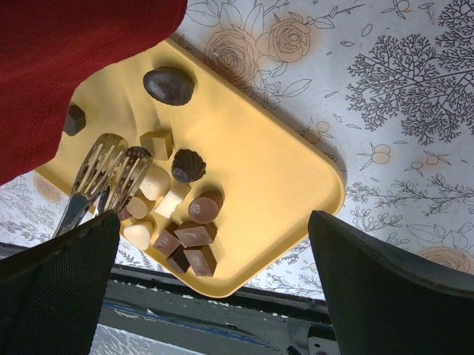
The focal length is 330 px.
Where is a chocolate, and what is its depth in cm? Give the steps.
Pixel: (196, 235)
Edges: (175, 234), (216, 234)
Size in pixels = 216 - 175 = 41 px
Physical size ≈ 4.0 cm
Distance from the camera = focal length · physical size / size in pixels = 330 · 4.0 / 41 = 32.2 cm
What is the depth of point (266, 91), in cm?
22.8
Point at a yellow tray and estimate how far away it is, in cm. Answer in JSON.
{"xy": [275, 177], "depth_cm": 26.1}
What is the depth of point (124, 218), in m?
0.339
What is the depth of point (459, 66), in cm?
17.9
